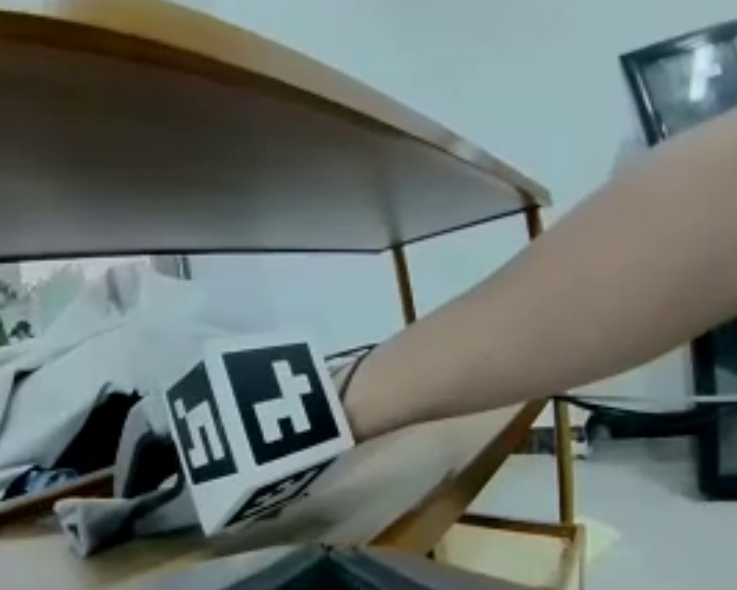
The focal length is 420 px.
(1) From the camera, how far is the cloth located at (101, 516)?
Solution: 8.4 inches.
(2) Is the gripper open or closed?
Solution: It can't be told from this photo, because the gripper's jaws aren't clearly visible.
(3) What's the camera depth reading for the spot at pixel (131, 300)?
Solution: 24.4 inches.
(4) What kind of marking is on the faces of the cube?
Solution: Black squares with white blocky shapes
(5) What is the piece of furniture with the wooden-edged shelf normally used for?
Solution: Holding or storing things
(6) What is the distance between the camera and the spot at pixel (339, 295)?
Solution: 33.2 inches.
